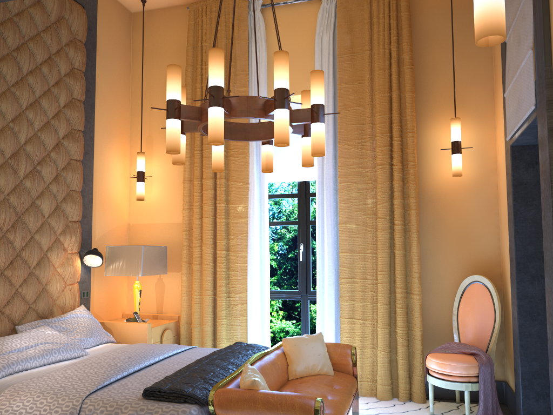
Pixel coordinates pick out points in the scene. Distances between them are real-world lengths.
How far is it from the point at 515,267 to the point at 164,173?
365 centimetres

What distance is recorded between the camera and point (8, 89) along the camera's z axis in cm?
382

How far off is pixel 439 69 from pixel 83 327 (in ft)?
13.3

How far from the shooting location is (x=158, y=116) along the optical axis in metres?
5.47

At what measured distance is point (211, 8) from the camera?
5.18m

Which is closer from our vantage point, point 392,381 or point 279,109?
point 279,109

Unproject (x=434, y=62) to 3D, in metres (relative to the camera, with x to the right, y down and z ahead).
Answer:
(1.54, -1.50, 4.66)

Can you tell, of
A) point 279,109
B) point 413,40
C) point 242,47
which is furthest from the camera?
point 242,47

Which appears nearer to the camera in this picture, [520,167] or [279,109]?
[279,109]

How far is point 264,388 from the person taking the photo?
2.63 metres

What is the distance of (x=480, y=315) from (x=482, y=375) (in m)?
0.57

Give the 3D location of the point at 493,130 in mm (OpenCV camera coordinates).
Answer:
(2022, -812, 4466)

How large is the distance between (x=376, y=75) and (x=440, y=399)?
3098mm

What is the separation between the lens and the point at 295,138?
5.23 m

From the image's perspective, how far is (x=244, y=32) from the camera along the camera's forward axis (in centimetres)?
507

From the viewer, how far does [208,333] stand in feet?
16.0

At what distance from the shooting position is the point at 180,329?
16.4 ft

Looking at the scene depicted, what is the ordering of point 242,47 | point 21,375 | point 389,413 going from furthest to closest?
point 242,47
point 389,413
point 21,375

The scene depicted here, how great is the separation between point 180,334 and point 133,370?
76.1 inches

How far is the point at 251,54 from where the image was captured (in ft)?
16.7

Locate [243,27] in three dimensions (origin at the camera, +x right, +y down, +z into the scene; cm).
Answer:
(-35, -201, 507)

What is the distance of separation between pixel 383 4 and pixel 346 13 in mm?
363

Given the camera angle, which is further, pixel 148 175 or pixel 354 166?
pixel 148 175
